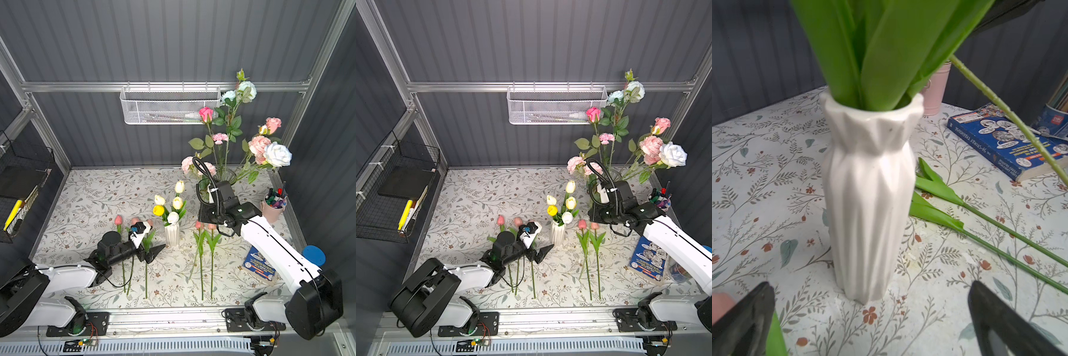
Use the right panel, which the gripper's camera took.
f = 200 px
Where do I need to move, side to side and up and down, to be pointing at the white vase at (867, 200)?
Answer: left by 0.1 cm, then up by 3.0 cm
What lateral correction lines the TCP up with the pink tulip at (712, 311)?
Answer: left by 12.7 cm
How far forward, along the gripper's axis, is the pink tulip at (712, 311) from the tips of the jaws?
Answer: 3.7 cm
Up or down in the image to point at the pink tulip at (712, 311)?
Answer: down
